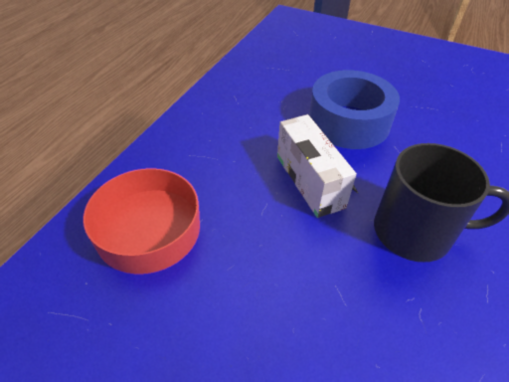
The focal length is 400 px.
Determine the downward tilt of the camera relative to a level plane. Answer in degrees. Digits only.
48
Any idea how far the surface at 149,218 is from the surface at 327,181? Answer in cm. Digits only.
20
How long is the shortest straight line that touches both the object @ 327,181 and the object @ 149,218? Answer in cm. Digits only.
12
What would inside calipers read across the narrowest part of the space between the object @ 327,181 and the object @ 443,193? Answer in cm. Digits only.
3
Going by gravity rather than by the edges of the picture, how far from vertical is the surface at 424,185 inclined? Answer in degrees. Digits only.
0
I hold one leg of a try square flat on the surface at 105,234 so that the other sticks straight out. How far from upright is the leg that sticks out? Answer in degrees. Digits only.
0
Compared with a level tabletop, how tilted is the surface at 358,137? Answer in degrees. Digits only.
90
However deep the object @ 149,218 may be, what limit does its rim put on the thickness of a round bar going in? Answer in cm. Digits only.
11
